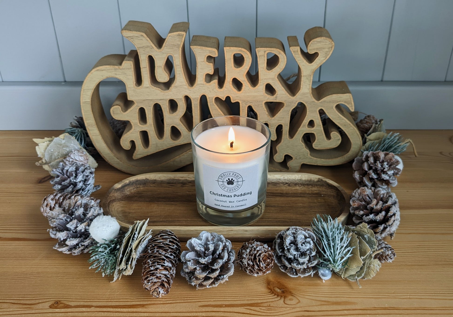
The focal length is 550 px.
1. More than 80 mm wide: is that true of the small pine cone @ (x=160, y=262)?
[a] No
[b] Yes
[a] No
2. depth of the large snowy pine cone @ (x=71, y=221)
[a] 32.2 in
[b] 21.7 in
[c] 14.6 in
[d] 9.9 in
[b] 21.7 in
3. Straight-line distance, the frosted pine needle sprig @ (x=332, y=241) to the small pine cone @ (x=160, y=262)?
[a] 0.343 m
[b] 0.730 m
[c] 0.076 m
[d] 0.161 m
[d] 0.161 m
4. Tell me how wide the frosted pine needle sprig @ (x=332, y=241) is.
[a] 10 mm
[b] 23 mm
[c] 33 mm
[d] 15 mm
[c] 33 mm
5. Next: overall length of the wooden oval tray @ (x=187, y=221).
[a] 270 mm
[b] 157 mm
[a] 270 mm
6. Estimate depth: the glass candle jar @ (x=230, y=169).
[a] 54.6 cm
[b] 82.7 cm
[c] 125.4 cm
[a] 54.6 cm
